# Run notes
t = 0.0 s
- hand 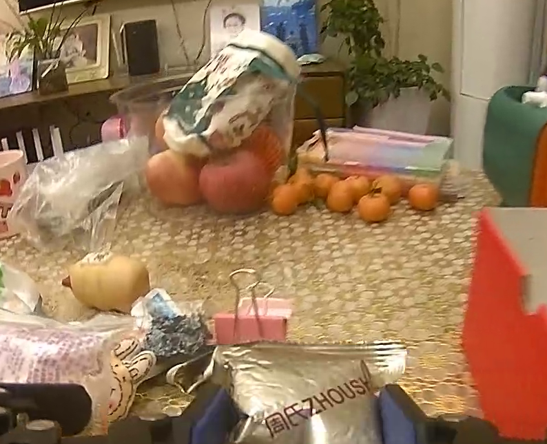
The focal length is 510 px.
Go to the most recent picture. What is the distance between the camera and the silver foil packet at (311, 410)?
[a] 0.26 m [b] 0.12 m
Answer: b
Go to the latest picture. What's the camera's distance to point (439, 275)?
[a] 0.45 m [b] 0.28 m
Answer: a
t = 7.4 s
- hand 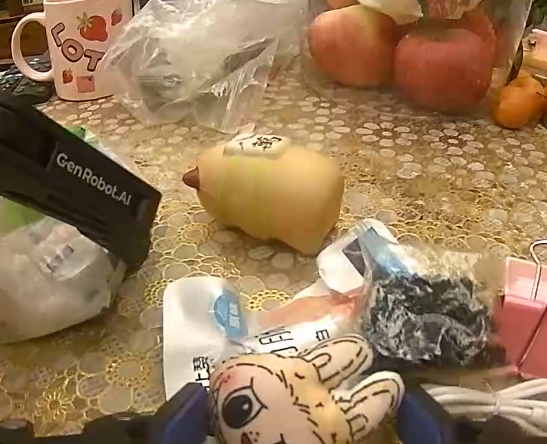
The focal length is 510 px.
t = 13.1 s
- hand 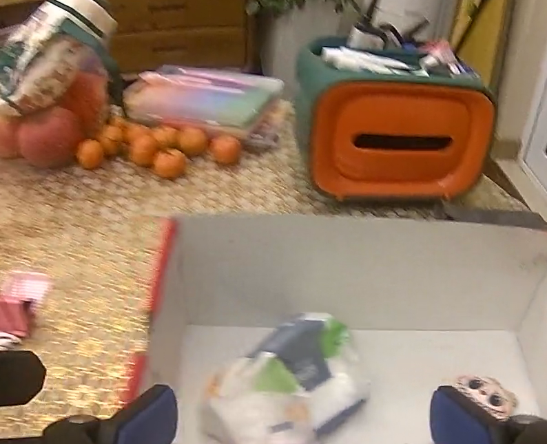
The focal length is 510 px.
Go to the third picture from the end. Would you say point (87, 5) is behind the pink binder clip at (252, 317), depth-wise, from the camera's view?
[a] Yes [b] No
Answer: a
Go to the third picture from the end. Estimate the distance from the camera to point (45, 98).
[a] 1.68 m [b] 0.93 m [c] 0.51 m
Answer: a
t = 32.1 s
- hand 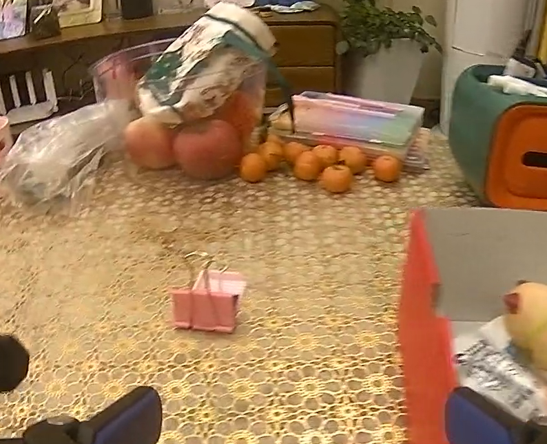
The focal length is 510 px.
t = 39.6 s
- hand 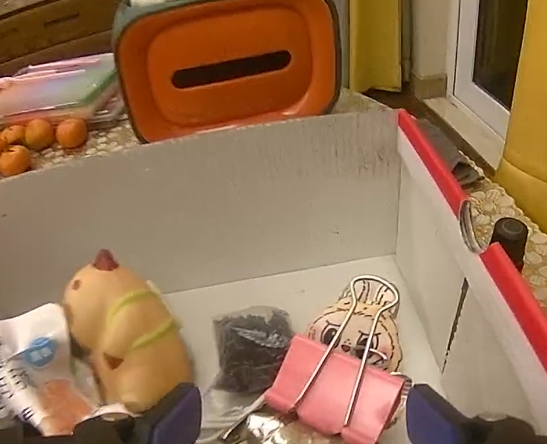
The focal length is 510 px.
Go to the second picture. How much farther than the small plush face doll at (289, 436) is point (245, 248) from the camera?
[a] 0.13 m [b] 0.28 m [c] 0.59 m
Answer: a
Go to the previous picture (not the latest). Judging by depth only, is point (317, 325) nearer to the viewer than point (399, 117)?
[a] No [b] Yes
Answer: b
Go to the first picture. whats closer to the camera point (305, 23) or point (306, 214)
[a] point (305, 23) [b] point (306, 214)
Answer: b
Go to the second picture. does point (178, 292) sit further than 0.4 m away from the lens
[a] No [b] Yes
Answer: a
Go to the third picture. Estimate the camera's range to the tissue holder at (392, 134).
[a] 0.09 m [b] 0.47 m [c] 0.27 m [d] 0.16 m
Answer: b
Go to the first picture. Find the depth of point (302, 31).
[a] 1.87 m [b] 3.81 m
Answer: a
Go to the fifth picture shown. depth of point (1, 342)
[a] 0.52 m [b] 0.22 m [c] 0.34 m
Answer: b
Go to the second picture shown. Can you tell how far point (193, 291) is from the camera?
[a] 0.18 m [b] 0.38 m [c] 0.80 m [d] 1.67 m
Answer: a
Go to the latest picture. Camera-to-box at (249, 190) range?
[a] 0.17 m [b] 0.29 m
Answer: b
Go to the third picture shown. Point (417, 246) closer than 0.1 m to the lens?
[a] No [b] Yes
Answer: a
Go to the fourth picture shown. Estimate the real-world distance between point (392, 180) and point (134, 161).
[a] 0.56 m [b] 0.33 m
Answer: b
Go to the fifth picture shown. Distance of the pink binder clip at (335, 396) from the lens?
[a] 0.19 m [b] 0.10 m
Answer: a
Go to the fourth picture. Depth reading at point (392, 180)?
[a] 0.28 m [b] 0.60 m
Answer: b
